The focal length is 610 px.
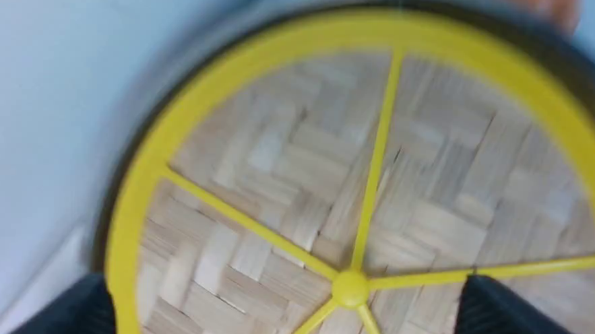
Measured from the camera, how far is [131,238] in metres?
0.25

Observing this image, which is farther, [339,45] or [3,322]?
[3,322]

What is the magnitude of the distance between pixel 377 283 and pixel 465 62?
9.2 cm

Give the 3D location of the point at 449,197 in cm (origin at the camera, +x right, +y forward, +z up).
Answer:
(5.8, 23.4, -1.2)

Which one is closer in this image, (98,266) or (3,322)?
(98,266)

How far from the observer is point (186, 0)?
0.997ft

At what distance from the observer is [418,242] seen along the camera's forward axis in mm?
232

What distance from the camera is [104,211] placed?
0.882 ft

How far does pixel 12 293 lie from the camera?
0.34 meters

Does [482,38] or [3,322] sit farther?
[3,322]

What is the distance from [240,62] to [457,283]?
0.12m

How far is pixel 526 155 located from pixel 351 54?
0.08m

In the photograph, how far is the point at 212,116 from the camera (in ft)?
0.83

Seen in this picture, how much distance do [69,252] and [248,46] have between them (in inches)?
6.96

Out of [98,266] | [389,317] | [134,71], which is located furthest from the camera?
[134,71]

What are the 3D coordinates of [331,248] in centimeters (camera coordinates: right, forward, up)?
(1.3, 23.6, -3.1)

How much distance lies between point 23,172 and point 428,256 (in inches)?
7.75

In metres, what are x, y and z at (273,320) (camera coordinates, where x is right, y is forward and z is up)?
(-0.009, 0.234, -0.059)

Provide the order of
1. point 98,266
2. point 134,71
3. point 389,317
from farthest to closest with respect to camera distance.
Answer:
point 134,71, point 98,266, point 389,317

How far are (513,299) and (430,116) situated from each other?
5.71 inches

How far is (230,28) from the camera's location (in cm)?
26.2

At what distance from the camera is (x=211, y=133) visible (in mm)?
251

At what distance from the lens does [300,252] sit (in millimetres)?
237
